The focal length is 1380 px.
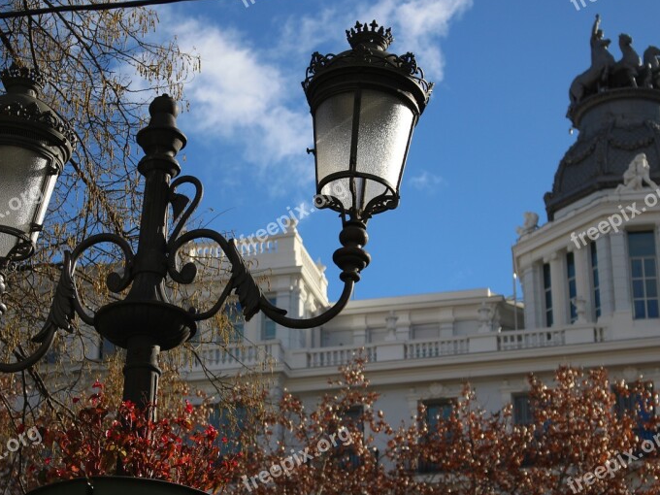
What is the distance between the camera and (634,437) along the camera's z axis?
29289 millimetres

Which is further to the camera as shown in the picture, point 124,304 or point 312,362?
point 312,362

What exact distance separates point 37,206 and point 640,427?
2783 centimetres

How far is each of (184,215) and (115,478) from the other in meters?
2.14

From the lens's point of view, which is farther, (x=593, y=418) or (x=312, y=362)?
(x=312, y=362)

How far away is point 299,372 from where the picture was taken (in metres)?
39.2

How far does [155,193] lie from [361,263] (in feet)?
3.99

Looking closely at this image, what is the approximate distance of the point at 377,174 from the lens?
6807 millimetres

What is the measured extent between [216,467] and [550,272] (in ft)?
123

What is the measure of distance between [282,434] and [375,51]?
2686 cm

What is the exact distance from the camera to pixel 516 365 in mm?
37856

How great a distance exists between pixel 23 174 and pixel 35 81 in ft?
2.78

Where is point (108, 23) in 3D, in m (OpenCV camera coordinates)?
(-1.90, -1.92, 11.80)

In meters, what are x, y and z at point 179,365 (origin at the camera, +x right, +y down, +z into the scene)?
(-1.37, 1.07, 12.48)

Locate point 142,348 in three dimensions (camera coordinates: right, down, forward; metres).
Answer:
(-0.91, 0.49, 6.70)

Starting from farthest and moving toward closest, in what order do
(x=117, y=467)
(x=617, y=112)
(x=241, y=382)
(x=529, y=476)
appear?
1. (x=617, y=112)
2. (x=529, y=476)
3. (x=241, y=382)
4. (x=117, y=467)

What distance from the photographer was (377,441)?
36.1m

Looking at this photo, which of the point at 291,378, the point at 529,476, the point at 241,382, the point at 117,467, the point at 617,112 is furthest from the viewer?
the point at 617,112

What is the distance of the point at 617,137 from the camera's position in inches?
1790

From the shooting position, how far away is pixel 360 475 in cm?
3035

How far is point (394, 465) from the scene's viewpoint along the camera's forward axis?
3345 centimetres

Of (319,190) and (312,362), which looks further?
(312,362)

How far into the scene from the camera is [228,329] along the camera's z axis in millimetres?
12820
